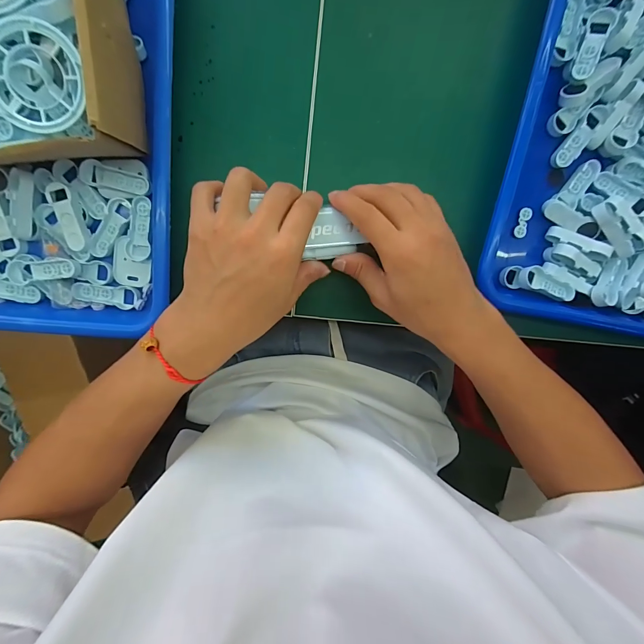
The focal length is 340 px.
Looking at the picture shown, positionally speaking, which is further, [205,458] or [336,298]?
[336,298]

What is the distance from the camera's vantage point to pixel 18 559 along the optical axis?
0.635 feet

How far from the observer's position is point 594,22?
10.13 inches

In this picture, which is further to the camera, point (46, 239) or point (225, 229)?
point (46, 239)

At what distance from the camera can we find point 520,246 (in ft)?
0.979

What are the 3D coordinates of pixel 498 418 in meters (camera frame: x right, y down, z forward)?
(0.148, 0.081, 0.284)

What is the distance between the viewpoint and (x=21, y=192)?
0.250m

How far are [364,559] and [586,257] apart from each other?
283 millimetres

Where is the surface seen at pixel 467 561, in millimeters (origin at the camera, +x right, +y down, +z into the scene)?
(85, 140, 199)

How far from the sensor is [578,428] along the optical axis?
25.2 centimetres

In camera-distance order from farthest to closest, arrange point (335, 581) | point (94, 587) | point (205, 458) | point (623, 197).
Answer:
1. point (623, 197)
2. point (205, 458)
3. point (335, 581)
4. point (94, 587)

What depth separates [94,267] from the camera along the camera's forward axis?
0.278 m

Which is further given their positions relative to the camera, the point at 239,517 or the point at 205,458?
the point at 205,458

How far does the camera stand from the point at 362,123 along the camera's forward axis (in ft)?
0.931

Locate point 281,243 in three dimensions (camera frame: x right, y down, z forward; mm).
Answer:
(-25, -48, 208)

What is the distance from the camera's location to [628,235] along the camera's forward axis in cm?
27.5

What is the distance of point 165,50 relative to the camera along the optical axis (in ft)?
0.775

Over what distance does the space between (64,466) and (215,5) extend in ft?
1.160

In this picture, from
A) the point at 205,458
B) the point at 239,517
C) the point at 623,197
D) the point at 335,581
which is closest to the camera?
the point at 335,581

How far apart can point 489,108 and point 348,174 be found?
12.8 cm

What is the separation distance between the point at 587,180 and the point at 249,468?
36.0 cm

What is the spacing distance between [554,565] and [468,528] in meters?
0.061

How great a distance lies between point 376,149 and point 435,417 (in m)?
0.291
